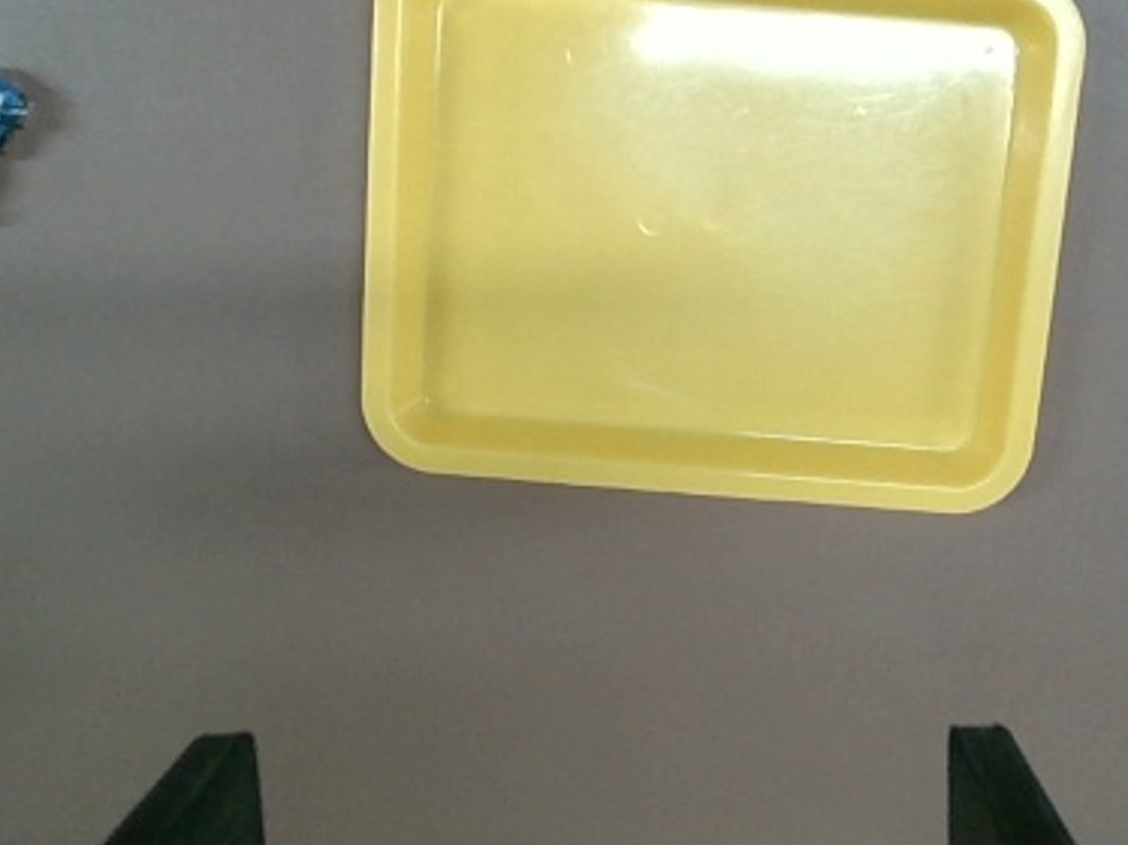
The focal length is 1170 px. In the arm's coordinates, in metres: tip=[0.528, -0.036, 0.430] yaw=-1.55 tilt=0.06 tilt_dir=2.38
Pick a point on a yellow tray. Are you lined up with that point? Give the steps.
Yellow tray: at (719, 206)
Where the gripper would land: (688, 307)
Gap right in the picture ≈ 0.016 m
Gap up in the picture ≈ 0.051 m
Picture right, in the arm's axes = (cos(yaw), sin(yaw)) = (cos(-1.55), sin(-1.55)) = (0.021, -1.000)
Picture up, in the arm's axes = (-sin(yaw), cos(yaw)) = (1.000, 0.021)
Move = gap right × picture right + gap up × picture up = 0.016 × (0.021, -1.000) + 0.051 × (1.000, 0.021) = (0.051, -0.015) m
New position = tip + move = (0.528, -0.036) + (0.051, -0.015) = (0.579, -0.051) m
Length of the move = √(0.051² + (-0.015)²) = 0.053 m
Lined up (within 0.02 m)? 0.053 ≥ 0.02, so no
